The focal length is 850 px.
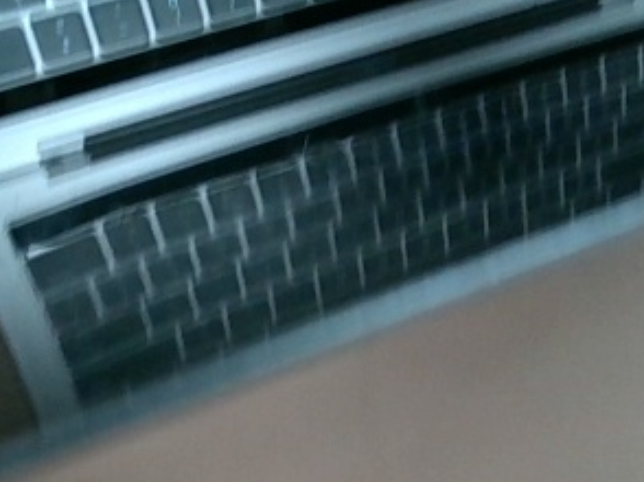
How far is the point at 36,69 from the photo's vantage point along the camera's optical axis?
10.08 inches

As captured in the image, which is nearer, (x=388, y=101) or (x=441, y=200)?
(x=441, y=200)

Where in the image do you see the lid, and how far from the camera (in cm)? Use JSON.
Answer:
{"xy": [296, 281], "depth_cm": 24.6}

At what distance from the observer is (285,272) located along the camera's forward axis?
24.8cm

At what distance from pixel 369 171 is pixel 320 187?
1.7cm

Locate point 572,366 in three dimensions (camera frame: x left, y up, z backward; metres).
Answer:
(-0.110, -0.056, -0.377)

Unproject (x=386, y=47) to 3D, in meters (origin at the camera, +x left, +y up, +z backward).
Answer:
(-0.022, 0.068, -0.302)

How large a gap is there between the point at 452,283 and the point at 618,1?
0.518 feet

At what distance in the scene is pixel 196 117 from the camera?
0.929 feet

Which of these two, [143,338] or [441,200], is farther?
[441,200]

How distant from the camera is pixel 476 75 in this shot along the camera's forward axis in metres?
0.302

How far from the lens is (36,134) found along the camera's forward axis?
262mm

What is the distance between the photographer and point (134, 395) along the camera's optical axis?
152mm

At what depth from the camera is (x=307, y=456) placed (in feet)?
1.078

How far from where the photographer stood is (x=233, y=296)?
0.789ft

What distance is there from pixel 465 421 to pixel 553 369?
0.047 metres

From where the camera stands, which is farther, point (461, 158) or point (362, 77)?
point (362, 77)
